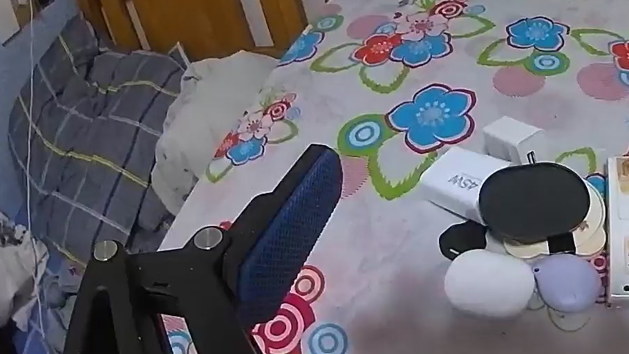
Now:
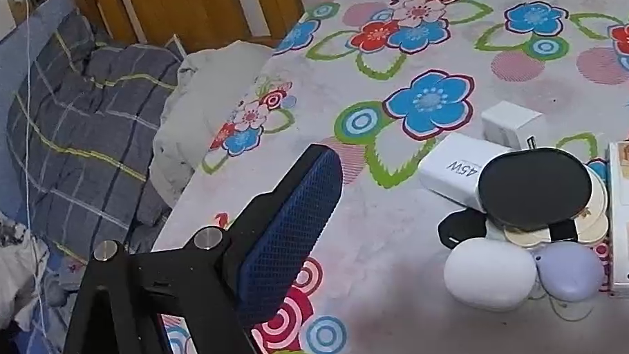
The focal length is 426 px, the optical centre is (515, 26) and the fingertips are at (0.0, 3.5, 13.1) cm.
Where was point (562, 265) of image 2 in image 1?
[560, 276]
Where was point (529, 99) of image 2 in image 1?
[530, 115]
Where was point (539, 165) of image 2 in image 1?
[538, 179]
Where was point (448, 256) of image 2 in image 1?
[449, 267]
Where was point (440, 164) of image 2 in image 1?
[442, 177]
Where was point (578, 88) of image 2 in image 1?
[578, 103]
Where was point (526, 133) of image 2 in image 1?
[526, 147]
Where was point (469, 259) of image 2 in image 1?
[469, 270]
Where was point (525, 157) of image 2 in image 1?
[525, 171]
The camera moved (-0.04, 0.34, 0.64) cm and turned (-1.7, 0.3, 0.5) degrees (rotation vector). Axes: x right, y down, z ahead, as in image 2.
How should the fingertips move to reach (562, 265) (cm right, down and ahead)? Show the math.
In image 1: (560, 276)
Lens distortion: too large to triangulate
Depth ≈ 22.3 cm
Right of the camera ≈ 2.8 cm
Down from the camera ≈ 14.1 cm
Offset = (right, down, depth) - fingertips = (2.8, 14.1, 22.3) - (0.0, 3.5, 13.1) = (2.8, 10.6, 9.2) cm
Between the fingers? no
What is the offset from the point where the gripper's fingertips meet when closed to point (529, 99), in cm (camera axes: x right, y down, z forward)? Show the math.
In image 1: (530, 115)
Lens distortion: small
With the camera's turn undone = (530, 115) rotated by (1.7, -0.3, -0.5) degrees = (528, 102)
Parallax in y = 102 - 99 = 3 px, too small to triangulate
Depth ≈ 38.1 cm
Right of the camera = (x - centre x) · depth / focal length = (529 - 515) · 38.1 / 426 = 1.3 cm
Down from the camera = (y - centre y) · depth / focal length = (99 - 26) · 38.1 / 426 = 6.5 cm
Offset = (right, down, depth) - fingertips = (1.3, 6.5, 38.1) - (0.0, 3.5, 13.1) = (1.3, 3.0, 25.0) cm
Between the fingers? no
